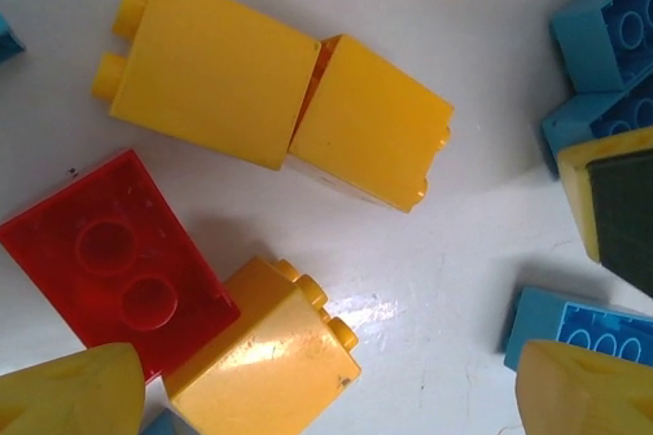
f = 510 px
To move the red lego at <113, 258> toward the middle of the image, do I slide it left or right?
right
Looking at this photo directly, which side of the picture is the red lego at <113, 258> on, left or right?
left
